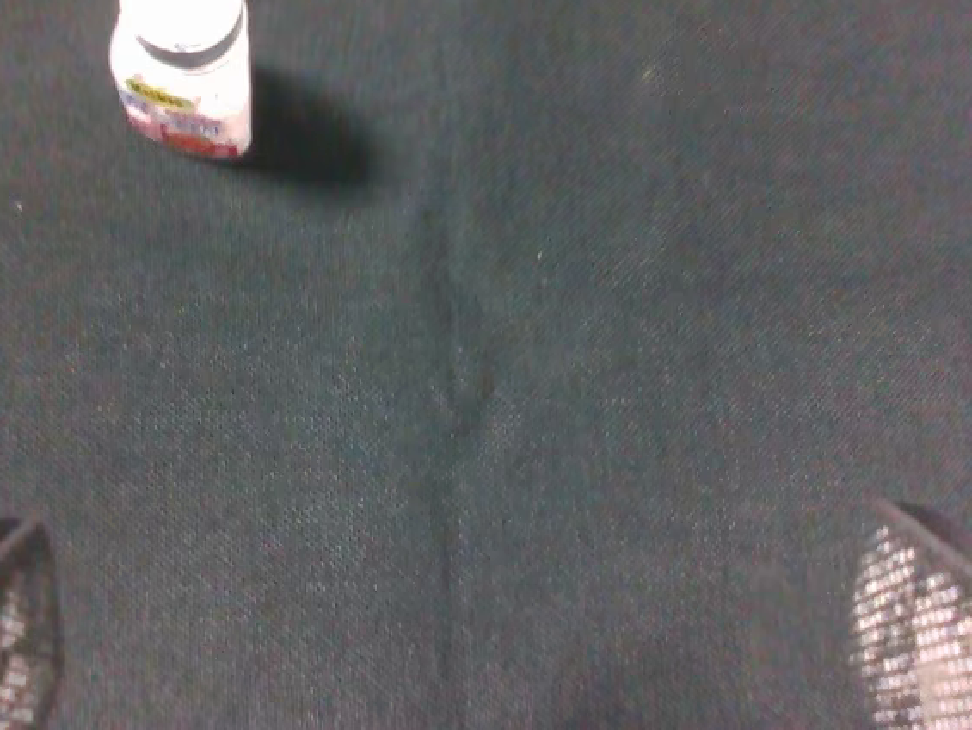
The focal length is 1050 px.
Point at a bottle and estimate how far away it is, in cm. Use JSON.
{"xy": [178, 57], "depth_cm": 27.7}
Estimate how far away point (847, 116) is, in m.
0.402
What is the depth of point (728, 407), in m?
0.376
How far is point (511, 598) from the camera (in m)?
0.351
